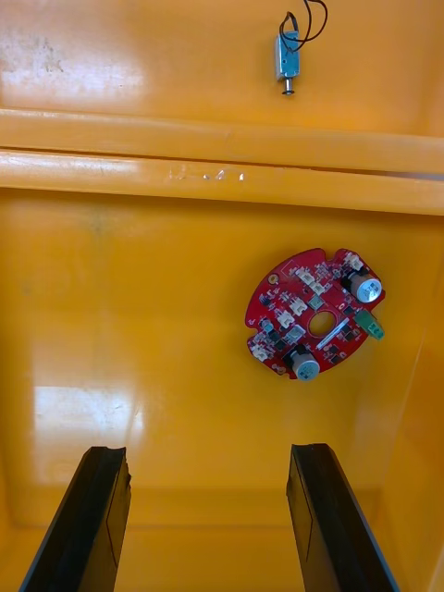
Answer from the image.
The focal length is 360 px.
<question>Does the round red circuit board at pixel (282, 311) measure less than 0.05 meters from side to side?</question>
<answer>Nope</answer>
